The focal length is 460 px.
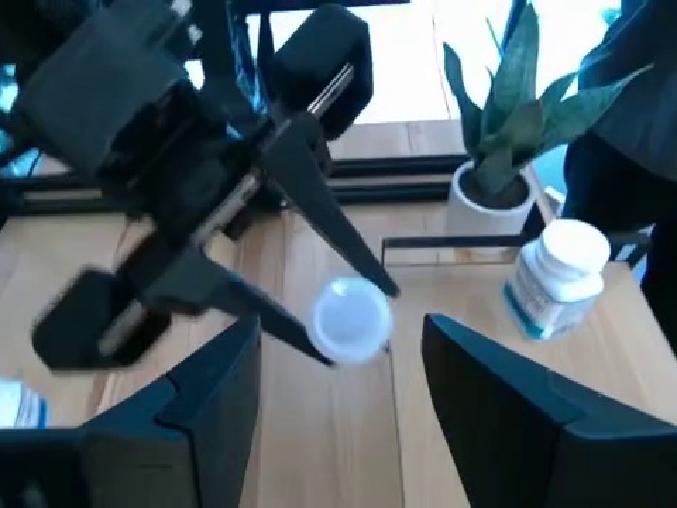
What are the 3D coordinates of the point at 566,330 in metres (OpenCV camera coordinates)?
(0.163, 0.055, 0.339)

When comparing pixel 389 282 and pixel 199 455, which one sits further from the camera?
pixel 389 282

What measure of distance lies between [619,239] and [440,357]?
32.9 centimetres

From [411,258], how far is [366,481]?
0.21 meters

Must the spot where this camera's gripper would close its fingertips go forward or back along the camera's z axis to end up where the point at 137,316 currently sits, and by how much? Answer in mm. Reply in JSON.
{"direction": "forward", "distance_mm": 66}

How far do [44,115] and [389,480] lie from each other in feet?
1.31

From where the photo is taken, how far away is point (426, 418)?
30.5 centimetres

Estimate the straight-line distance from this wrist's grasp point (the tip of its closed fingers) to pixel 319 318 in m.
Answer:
0.05

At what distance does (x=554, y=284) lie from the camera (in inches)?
11.73

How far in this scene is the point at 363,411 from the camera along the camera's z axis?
0.46 metres

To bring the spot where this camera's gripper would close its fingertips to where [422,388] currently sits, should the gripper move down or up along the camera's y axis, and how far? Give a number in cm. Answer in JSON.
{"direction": "down", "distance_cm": 7.3}

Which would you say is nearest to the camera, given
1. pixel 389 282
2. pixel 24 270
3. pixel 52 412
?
pixel 389 282

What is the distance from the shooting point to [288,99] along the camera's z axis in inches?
7.53

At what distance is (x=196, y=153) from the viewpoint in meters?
0.18

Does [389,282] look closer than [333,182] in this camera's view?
Yes

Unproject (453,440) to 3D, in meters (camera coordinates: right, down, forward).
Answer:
(0.023, 0.037, 0.092)

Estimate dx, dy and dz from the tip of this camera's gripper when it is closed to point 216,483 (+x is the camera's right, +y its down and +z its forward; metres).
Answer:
(-0.021, 0.016, -0.041)

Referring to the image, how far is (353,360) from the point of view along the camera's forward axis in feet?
0.52

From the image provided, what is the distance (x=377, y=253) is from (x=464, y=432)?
1.614 ft

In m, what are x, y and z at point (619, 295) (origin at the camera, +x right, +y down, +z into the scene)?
(0.212, 0.031, 0.359)

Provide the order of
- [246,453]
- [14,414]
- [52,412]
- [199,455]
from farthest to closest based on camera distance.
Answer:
[52,412] > [14,414] > [246,453] > [199,455]

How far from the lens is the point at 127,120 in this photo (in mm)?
147

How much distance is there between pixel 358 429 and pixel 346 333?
0.32 meters

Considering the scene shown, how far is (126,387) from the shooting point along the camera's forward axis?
47.1 centimetres

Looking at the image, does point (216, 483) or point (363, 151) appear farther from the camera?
point (363, 151)

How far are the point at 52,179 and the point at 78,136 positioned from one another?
2.013 ft

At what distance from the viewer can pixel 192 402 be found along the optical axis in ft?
0.21
